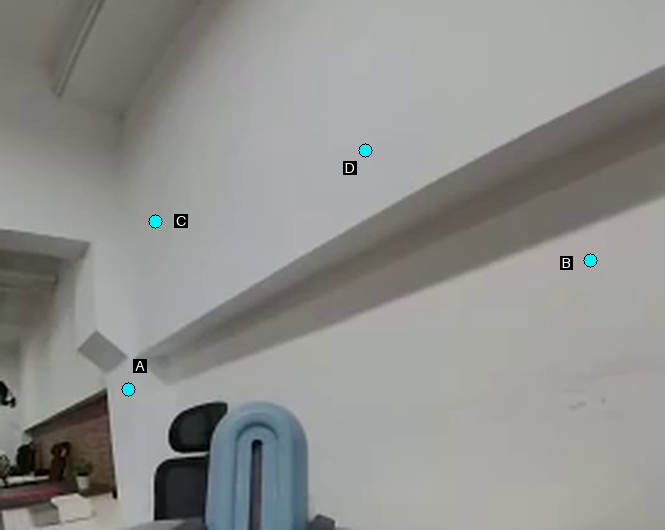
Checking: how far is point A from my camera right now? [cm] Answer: The depth is 157.4cm.
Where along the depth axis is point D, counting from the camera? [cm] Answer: I'd say 87.7cm.
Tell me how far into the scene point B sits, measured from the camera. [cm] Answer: Maybe 67.3cm.
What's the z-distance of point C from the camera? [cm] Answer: It's 157.7cm away.
